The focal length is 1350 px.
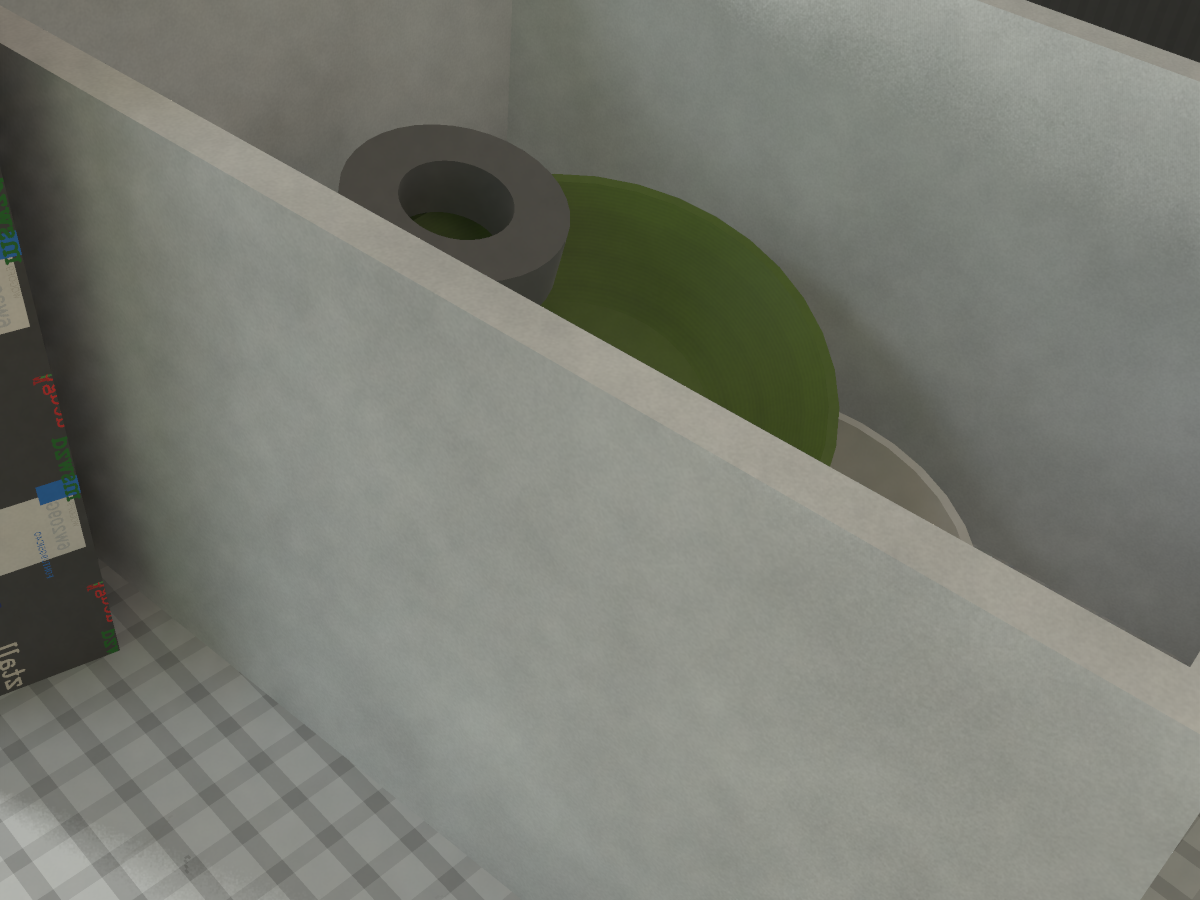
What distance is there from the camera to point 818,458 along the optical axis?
0.365 metres

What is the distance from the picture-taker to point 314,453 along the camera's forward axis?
289mm

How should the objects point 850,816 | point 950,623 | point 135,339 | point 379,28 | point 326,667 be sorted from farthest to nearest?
point 379,28
point 326,667
point 135,339
point 850,816
point 950,623

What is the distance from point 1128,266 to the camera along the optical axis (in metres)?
0.356

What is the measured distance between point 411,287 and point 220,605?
161 mm

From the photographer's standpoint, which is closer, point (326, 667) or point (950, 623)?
point (950, 623)

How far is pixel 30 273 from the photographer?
33.6cm

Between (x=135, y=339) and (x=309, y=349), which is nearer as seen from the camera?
(x=309, y=349)

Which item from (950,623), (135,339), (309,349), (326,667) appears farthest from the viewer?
(326,667)

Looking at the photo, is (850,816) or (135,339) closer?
(850,816)

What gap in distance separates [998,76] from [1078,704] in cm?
21.6

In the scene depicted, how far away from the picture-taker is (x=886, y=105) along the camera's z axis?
378mm

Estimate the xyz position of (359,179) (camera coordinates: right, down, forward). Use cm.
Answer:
(-6.5, -7.3, 36.2)

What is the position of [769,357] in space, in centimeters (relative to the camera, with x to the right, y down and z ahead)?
(4.9, -2.7, 39.1)

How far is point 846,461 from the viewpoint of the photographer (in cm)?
42.0

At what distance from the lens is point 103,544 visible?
1.306 ft

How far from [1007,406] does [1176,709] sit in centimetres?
23.3

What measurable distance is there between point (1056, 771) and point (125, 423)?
0.245 m

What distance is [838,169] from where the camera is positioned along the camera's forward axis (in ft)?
1.307

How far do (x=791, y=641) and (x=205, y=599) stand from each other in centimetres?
20.5

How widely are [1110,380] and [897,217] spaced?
76mm

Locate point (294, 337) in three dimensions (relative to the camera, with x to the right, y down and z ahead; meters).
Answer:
(-0.061, -0.023, 0.271)

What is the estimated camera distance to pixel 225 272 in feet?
0.903
